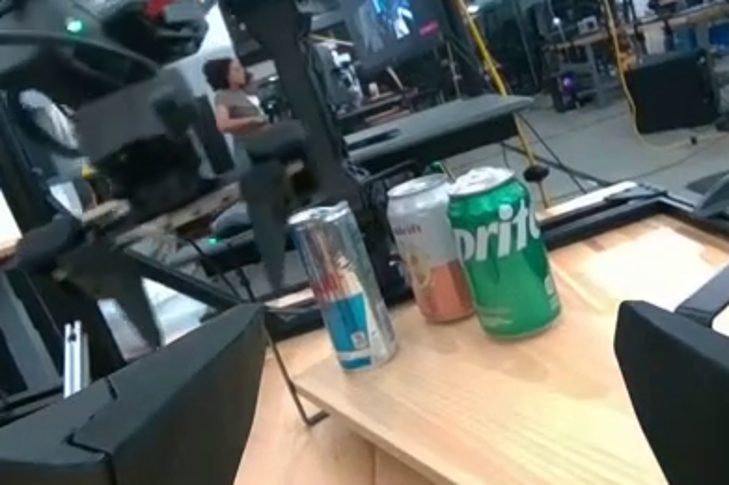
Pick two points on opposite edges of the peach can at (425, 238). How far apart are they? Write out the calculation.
Physical size ~ 12.9 cm
Endpoints: (415, 179), (440, 321)
Size in the image = sqrt((440 - 415)**2 + (321 - 179)**2) = 144 px
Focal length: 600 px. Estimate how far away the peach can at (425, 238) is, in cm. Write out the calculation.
Depth = focal length * physical size / size in the image = 600 * 12.9 / 144 = 53.8 cm
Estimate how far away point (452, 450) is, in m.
0.365
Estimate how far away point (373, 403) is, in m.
0.445
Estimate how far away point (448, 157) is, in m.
1.140
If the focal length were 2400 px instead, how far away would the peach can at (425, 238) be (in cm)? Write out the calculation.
Depth = focal length * physical size / size in the image = 2400 * 12.9 / 144 = 215.0 cm
